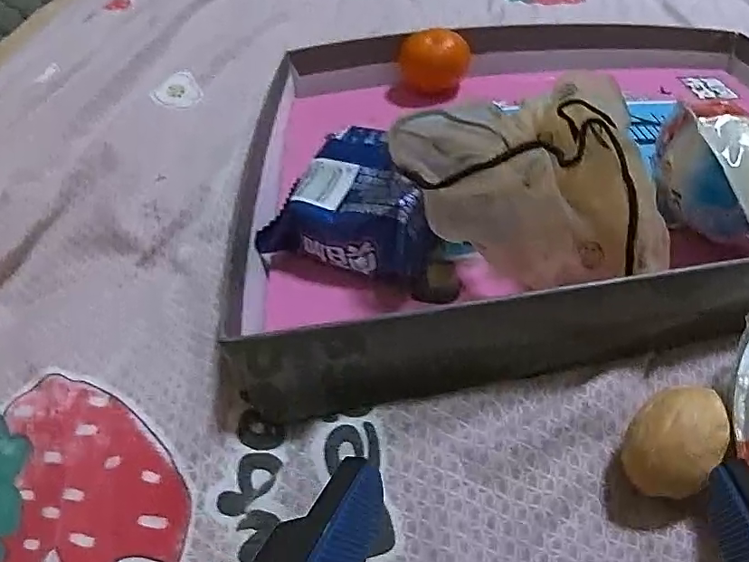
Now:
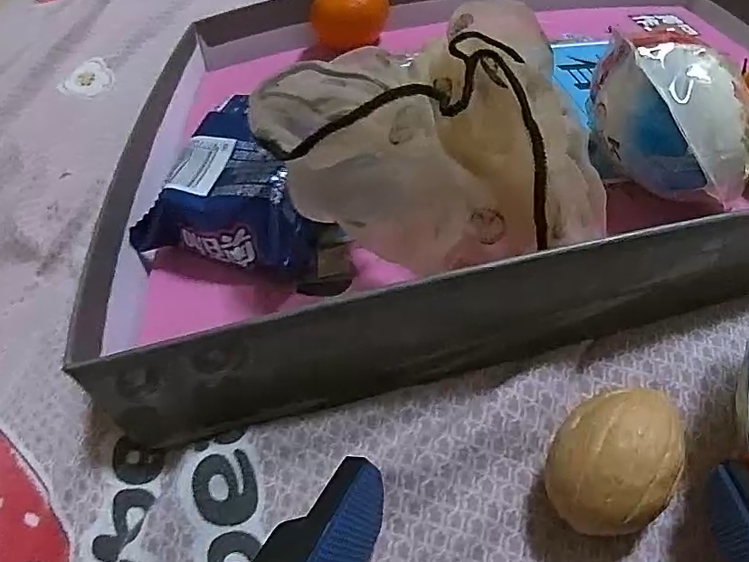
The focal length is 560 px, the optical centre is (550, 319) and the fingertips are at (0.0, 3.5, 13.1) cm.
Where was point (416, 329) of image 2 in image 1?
[520, 333]
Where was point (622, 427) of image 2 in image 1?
[688, 410]
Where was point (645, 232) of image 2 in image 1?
[701, 267]
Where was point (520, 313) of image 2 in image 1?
[604, 325]
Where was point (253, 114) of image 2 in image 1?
[391, 148]
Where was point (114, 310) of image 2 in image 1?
[247, 300]
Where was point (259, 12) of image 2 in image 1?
[349, 48]
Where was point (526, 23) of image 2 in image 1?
[613, 92]
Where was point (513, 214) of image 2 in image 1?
[609, 247]
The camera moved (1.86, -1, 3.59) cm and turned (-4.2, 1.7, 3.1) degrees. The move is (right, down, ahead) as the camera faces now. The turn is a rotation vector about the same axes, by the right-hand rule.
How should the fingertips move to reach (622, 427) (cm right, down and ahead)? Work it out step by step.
Match in image 1: (688, 410)
Lens distortion: small
Corrected for the turn = (688, 410) rotated by (4.2, -1.7, -3.1) degrees = (673, 361)
Shift in y = 361 - 427 = -66 px
Pixels from centre = 361 - 319 = 42 px
Depth = (focal length × move down - pixels from centre × move ahead) / shift = (560 × (-1) - 42 × 3.59) / (-66) = (-560 - 150.78) / (-66) = -710.78 / (-66) = 10.8 cm
Right of the camera = (x - centre x) × depth / focal length = (622 - 550) × 10.8 / 560 = 1.4 cm
Down from the camera = (y - centre y) × depth / focal length = (427 - 319) × 10.8 / 560 = 2.1 cm
From the fingertips = (right, down, depth) - fingertips = (1.4, 2.1, 10.8) - (0.0, 3.5, 13.1) = (1.4, -1.4, -2.3) cm
Between the fingers? no
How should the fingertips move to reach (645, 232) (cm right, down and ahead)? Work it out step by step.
Match in image 1: (701, 267)
Lens distortion: too large to triangulate
Depth ≈ 12.5 cm
Right of the camera = (x - centre x) × depth / focal length = (645 - 550) × 12.5 / 560 = 2.1 cm
Down from the camera = (y - centre y) × depth / focal length = (232 - 319) × 12.5 / 560 = -1.9 cm
From the fingertips = (right, down, depth) - fingertips = (2.1, -1.9, 12.5) - (0.0, 3.5, 13.1) = (2.1, -5.4, -0.6) cm
Between the fingers? no
